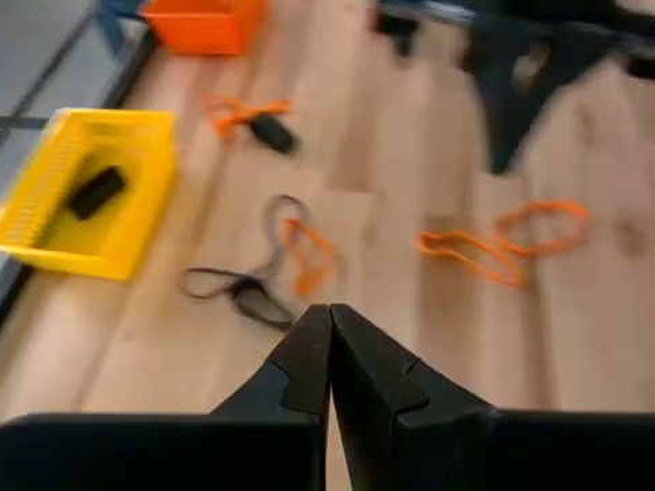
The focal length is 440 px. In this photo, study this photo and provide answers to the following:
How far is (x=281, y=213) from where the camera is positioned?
0.378 m

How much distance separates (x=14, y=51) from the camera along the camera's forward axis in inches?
83.79

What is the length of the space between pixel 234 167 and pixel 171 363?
190mm

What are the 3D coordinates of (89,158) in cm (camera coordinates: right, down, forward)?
(-23.0, -8.4, 40.9)

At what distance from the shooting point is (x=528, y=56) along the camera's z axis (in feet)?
0.829

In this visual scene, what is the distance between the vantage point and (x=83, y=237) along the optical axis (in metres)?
0.373

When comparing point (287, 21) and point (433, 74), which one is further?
point (287, 21)

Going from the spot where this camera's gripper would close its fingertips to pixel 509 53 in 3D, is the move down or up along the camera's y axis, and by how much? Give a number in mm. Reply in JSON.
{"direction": "up", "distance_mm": 118}

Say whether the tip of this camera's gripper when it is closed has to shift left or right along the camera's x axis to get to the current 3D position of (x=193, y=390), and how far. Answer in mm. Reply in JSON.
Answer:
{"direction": "left", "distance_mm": 95}

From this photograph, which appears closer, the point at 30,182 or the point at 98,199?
the point at 30,182

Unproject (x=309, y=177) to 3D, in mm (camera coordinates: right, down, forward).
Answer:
(-17, -60, 398)

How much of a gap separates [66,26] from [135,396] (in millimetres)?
2594

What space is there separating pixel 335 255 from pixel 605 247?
0.200m

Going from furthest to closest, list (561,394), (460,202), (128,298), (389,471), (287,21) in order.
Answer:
(287,21) → (460,202) → (128,298) → (561,394) → (389,471)

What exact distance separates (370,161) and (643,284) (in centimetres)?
22.3

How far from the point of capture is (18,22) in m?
2.276

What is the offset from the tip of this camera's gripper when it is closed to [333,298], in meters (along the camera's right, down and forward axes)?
(0.003, 0.019, 0.223)

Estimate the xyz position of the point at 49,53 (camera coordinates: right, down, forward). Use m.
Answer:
(-1.381, -0.954, 2.084)

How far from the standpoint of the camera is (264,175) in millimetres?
404

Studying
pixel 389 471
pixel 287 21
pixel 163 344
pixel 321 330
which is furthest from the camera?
pixel 287 21

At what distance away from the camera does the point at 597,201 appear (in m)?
0.364

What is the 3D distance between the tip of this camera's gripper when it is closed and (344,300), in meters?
0.223

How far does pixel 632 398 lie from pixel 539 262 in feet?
0.337

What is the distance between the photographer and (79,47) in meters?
2.087

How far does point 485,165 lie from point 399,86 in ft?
0.422

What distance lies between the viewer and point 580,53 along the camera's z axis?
0.229m
